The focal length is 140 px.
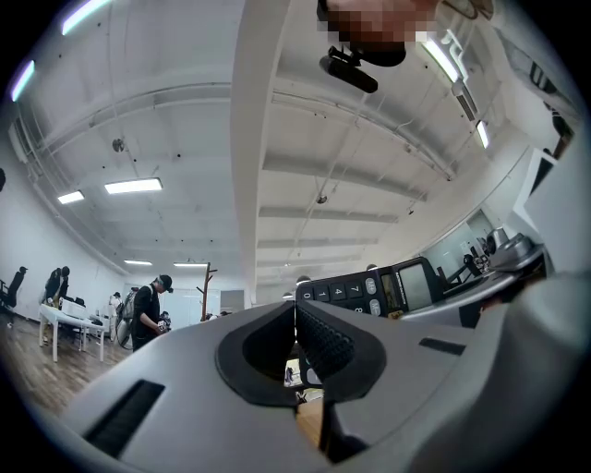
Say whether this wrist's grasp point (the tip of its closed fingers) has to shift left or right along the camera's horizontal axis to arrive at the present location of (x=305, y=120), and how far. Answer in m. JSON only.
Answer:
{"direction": "right", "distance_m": 0.164}

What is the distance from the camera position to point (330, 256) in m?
6.636

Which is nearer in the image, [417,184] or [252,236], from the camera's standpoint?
[252,236]

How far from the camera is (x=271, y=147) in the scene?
7.545 feet

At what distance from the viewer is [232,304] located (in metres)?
4.752

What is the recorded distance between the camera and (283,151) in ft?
7.923

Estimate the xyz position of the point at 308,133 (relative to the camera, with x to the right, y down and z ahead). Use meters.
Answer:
(0.249, -1.807, 2.151)

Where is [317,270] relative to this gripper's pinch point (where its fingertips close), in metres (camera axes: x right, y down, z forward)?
(1.129, 1.748, 6.820)

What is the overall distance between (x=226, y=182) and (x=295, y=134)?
173.9 cm

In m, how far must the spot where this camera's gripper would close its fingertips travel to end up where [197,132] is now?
2.941

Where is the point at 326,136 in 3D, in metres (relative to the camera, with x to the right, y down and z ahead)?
(0.581, -1.823, 2.223)

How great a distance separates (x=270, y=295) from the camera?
22.261 feet

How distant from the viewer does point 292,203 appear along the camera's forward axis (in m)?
3.753

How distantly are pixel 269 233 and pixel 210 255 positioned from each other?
2.814 metres

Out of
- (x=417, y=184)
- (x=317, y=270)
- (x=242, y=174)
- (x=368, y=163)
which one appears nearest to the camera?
(x=242, y=174)

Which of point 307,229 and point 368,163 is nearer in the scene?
point 368,163

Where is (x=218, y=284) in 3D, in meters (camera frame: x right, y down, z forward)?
(-3.054, 1.965, 4.995)

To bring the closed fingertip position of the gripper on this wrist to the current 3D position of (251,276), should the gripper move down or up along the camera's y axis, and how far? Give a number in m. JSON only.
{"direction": "down", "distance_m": 0.934}

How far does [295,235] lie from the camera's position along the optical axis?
5.026 meters

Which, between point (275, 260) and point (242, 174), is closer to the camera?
point (242, 174)

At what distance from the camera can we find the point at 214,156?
2.219 m

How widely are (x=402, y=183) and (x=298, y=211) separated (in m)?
3.294

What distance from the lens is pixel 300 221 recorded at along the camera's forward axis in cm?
436.5

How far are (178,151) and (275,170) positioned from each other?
191.3cm

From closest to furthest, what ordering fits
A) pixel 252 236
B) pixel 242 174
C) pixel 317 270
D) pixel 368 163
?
1. pixel 242 174
2. pixel 252 236
3. pixel 368 163
4. pixel 317 270

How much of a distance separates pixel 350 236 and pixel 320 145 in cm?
417.0

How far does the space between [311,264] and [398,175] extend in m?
4.928
